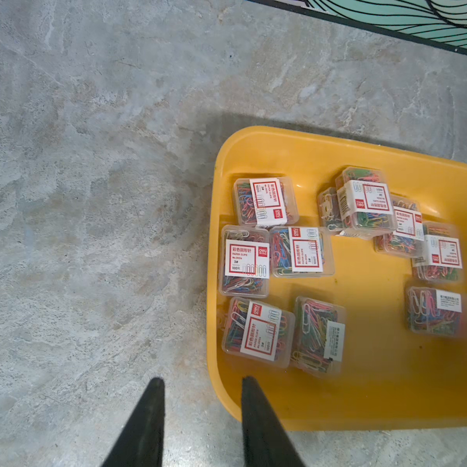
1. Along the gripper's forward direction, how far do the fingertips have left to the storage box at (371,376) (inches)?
5.5in
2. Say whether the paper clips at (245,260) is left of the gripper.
No
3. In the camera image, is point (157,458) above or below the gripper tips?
Below
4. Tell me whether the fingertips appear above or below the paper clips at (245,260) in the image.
Below
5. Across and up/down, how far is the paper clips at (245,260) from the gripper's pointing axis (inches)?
Right by 1.8in, down by 2.2in
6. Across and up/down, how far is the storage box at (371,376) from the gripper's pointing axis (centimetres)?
Right by 19.6cm, down by 18.2cm
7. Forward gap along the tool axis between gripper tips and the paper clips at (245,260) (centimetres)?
17.2cm
